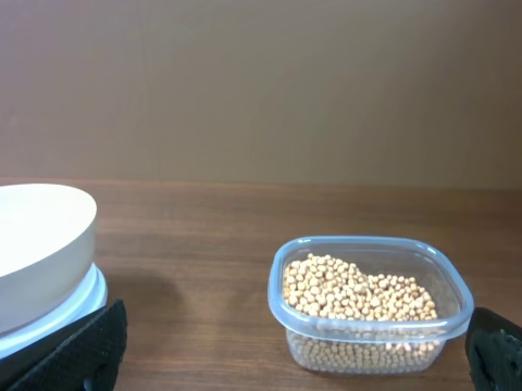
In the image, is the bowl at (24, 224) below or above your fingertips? Above.
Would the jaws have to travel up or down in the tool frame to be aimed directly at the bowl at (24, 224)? Down.
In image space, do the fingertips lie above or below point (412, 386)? Above.
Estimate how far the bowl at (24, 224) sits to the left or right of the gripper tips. Left by 11.0 in.
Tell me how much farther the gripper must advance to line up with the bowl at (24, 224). Approximately 9.3 in.
